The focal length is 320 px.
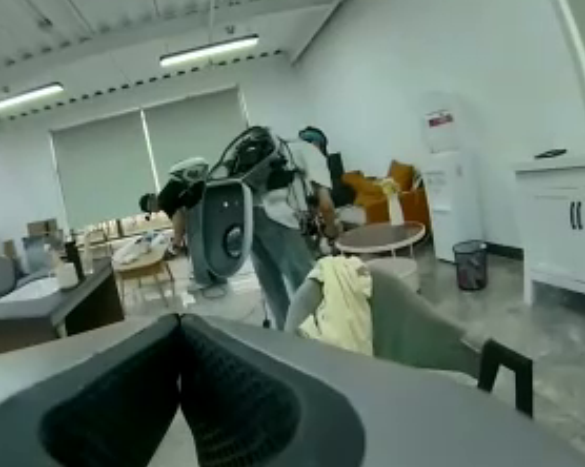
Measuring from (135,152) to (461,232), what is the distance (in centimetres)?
424.0

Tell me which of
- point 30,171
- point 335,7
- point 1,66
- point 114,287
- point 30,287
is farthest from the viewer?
point 30,171

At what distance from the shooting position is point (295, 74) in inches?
185.11

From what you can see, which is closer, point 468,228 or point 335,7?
point 468,228

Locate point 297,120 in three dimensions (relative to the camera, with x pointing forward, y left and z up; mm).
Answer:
(4825, -137, 1719)

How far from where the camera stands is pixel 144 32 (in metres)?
2.572

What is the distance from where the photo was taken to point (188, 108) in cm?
440.3

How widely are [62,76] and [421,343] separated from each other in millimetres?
4449

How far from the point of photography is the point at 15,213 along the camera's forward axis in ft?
12.473

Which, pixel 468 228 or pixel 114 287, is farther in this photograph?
pixel 468 228

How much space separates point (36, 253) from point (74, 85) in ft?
8.832

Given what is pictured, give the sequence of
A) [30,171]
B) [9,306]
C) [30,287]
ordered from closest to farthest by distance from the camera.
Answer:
[9,306] < [30,287] < [30,171]

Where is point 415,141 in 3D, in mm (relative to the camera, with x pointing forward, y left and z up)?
(3040, -1201, 820)

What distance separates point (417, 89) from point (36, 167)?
5224mm

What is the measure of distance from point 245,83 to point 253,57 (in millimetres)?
449

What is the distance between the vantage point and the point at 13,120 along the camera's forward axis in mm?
3530

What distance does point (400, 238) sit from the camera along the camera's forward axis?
6.832ft

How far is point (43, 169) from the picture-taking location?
383.5 cm

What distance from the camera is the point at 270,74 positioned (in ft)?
15.113

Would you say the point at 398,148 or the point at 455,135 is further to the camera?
the point at 398,148

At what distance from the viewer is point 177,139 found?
445.2 centimetres

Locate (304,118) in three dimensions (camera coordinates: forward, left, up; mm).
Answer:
(4835, -237, 1751)

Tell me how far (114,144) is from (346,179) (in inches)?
134.66
